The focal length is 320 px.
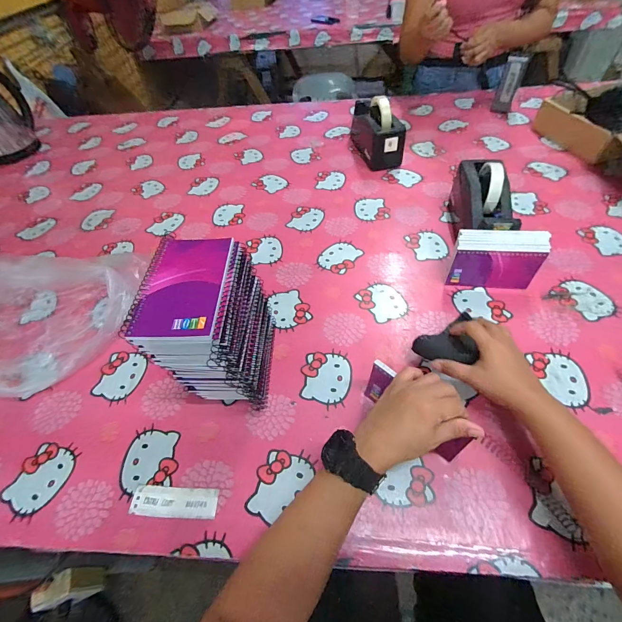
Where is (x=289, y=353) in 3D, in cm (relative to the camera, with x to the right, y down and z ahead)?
(-3.4, 6.6, 49.5)

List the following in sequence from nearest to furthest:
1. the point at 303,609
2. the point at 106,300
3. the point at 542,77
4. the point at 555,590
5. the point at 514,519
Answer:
the point at 303,609, the point at 514,519, the point at 106,300, the point at 555,590, the point at 542,77

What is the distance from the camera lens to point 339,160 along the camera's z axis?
0.825m

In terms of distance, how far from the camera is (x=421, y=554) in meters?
0.341

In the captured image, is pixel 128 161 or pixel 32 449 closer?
pixel 32 449

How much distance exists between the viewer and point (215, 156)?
89.1 centimetres

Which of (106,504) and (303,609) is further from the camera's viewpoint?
(106,504)

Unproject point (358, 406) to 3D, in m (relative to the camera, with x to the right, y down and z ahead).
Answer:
(0.066, 0.131, 0.437)

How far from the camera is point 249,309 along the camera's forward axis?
0.383 meters

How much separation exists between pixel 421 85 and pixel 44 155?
4.099ft

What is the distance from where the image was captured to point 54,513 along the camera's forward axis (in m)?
0.389

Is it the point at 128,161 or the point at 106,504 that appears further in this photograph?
the point at 128,161

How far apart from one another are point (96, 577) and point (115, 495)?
1.921ft

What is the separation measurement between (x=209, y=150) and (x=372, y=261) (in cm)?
63.7

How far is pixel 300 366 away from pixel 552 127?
0.889m

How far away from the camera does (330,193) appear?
74.6 cm

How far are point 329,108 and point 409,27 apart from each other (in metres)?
0.322

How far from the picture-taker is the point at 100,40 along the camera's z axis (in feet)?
4.863

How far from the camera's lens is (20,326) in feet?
1.889

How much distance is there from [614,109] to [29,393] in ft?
4.049

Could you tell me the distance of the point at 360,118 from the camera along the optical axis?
842mm

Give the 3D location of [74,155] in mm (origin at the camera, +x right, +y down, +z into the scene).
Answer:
(-730, -478, 976)

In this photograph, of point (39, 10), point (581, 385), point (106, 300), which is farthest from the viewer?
point (39, 10)
